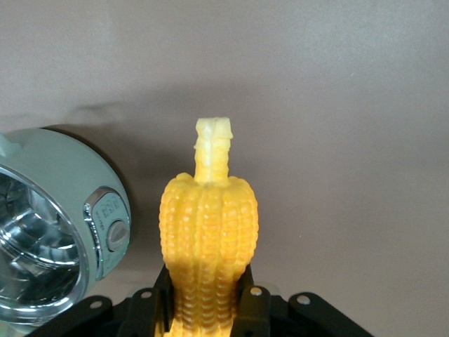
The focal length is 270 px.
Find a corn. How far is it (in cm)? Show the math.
Pixel: (208, 215)
Opposite edges: (159, 227), (257, 227)
Size in the image = 257 − 159 = 98 px
Actual size ≈ 4.6 cm
Distance from the camera = focal length × actual size / size in the image = 270 × 4.6 / 98 = 12.7 cm
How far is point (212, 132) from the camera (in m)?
0.131
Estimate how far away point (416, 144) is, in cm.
34.9
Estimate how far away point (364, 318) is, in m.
0.463
